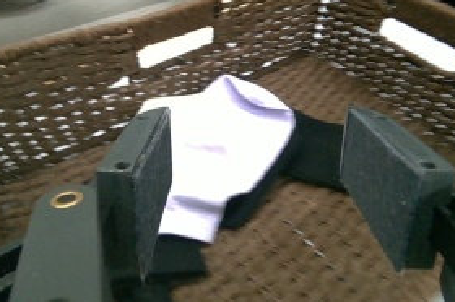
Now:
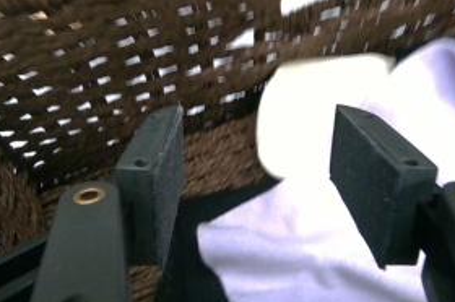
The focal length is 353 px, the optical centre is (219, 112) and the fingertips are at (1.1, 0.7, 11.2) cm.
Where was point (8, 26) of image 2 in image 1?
out of view
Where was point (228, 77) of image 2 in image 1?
[114, 105]
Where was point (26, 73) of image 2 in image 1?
out of view
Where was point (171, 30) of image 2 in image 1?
[75, 76]
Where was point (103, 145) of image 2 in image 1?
[34, 155]
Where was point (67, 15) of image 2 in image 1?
[16, 66]
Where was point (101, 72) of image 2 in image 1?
[35, 100]
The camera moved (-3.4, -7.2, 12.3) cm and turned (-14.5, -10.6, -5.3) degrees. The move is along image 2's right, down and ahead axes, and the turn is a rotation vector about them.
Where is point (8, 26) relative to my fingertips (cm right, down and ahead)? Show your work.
Match in image 1: out of view, so can't triangulate
Depth: about 12.1 cm
Right of the camera = (x - centre x) * depth / focal length = (8 - 219) * 12.1 / 353 = -7.2 cm
Down from the camera = (y - centre y) * depth / focal length = (26 - 112) * 12.1 / 353 = -2.9 cm
From the fingertips = (right, down, depth) - fingertips = (-7.2, -2.9, 12.1) - (1.1, 0.7, 11.2) = (-8.3, -3.6, 0.9) cm
If I closed now, would that point be between the fingertips? no
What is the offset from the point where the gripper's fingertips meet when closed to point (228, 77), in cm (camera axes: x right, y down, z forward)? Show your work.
Match in image 1: (114, 105)
Lens distortion: small
With the camera's turn undone = (114, 105) rotated by (14.5, 10.6, 5.3) degrees = (185, 8)
Disparity in y = 8 - 77 = -69 px
Pixels from centre = 8 - 112 = -104 px
Depth = (focal length * move down - pixels from centre * move ahead) / disparity = (353 * (-7.2) - (-104) * 12.3) / (-69) = (-2541.6 - (-1279.2)) / (-69) = -1262.4 / (-69) = 18.3 cm
Right of the camera = (x - centre x) * depth / focal length = (228 - 219) * 18.3 / 353 = 0.5 cm
Down from the camera = (y - centre y) * depth / focal length = (77 - 112) * 18.3 / 353 = -1.8 cm
From the fingertips = (right, down, depth) - fingertips = (0.5, -1.8, 18.3) - (1.1, 0.7, 11.2) = (-0.6, -2.5, 7.1) cm
If I closed now, would that point be between the fingertips? no
